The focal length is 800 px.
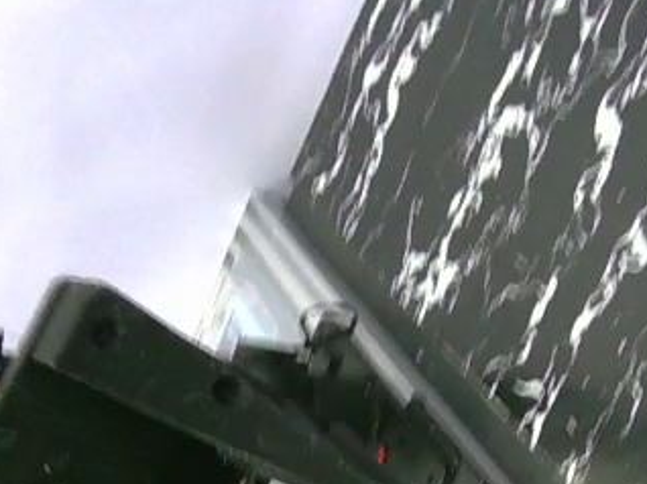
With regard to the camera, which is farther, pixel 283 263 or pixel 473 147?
pixel 283 263

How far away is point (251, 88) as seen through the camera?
739 mm

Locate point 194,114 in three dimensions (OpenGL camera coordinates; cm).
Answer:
(-11.4, 11.1, -73.2)

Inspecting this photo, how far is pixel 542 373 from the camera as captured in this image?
1.481ft

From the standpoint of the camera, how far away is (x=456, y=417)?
1.641ft

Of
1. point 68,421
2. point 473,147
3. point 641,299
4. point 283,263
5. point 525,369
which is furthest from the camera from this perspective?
point 283,263

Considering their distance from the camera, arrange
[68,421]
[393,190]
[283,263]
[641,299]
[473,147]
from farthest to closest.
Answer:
[283,263], [393,190], [473,147], [641,299], [68,421]

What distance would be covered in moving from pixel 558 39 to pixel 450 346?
7.75 inches

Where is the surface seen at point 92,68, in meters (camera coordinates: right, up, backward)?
(-0.189, 0.141, -0.682)

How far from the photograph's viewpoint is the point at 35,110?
67.9cm

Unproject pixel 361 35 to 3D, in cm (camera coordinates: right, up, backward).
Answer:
(3.0, 15.7, -63.7)

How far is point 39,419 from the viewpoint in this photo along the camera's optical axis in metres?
0.17

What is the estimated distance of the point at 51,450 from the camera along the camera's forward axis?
0.17m

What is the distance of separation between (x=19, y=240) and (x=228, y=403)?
0.60 m

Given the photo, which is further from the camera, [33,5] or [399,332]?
[33,5]

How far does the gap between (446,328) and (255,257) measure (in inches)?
9.72

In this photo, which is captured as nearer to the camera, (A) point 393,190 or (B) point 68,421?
(B) point 68,421

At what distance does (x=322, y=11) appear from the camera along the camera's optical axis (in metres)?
0.71

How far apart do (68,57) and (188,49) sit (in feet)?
0.32

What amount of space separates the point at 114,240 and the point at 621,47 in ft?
1.63

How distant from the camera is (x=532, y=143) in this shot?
18.82 inches

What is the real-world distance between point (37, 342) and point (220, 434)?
0.04 metres

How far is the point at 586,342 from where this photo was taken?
16.88 inches
